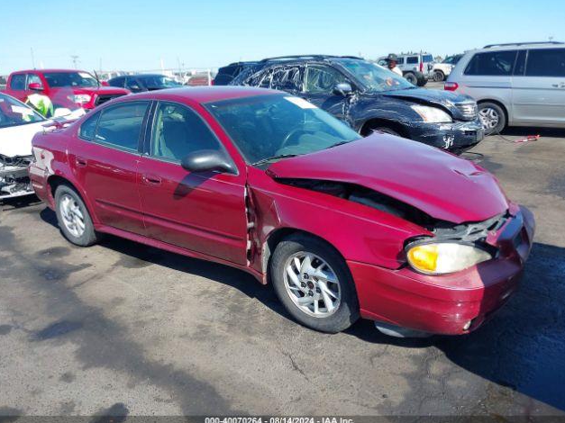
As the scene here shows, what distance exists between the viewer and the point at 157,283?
4243 millimetres

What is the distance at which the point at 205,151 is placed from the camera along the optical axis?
3.45 metres

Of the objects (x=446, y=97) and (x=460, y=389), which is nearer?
(x=460, y=389)

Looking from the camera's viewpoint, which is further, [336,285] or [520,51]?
[520,51]

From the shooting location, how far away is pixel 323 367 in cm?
299

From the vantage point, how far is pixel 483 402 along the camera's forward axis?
2620 millimetres

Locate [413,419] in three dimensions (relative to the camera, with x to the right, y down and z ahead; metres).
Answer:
(0.69, 1.10, 2.53)

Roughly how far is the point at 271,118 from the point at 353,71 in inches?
153

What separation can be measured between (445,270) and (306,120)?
201cm

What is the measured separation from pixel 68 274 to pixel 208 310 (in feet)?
5.42

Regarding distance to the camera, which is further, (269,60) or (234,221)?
(269,60)

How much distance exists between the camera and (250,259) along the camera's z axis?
11.8ft

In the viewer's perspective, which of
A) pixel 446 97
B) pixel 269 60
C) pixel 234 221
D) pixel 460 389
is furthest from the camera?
pixel 269 60

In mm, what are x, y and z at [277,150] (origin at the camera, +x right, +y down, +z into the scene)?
(-42, -474, 3740)

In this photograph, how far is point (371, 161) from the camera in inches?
135

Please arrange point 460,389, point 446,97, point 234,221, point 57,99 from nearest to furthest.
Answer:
point 460,389 → point 234,221 → point 446,97 → point 57,99

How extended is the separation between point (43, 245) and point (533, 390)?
4.87 m

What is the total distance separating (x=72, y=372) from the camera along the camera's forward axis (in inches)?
122

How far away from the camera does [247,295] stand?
12.9 feet

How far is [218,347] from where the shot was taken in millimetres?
3262

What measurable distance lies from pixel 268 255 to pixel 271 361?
762mm

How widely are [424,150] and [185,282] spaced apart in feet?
7.60

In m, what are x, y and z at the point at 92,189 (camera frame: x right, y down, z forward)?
(-1.83, -0.21, 4.62)
